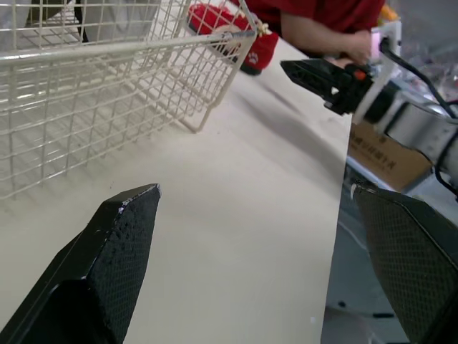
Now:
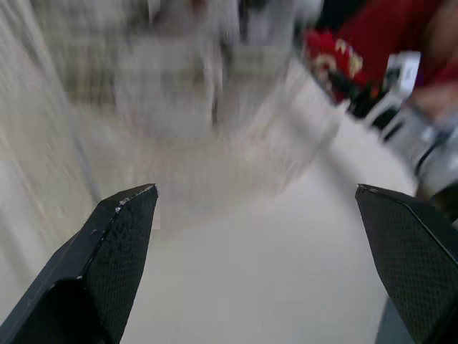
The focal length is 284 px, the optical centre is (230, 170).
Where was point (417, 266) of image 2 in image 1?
on the gripper
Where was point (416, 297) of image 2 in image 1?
on the gripper
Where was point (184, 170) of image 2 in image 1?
[54, 105]
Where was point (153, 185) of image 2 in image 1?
on the gripper
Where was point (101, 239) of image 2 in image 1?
on the gripper
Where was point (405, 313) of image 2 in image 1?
on the gripper
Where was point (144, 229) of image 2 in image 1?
on the gripper
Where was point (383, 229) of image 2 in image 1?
on the gripper
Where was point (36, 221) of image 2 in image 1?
out of view
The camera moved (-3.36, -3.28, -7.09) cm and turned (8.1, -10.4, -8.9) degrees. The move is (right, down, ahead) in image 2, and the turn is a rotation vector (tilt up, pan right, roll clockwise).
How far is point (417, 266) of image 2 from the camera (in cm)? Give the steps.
Match in image 1: it moves with the camera, so can't triangulate
Depth ~ 6.7 cm
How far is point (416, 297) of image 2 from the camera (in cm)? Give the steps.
Match in image 1: it moves with the camera, so can't triangulate
Depth ~ 6.7 cm
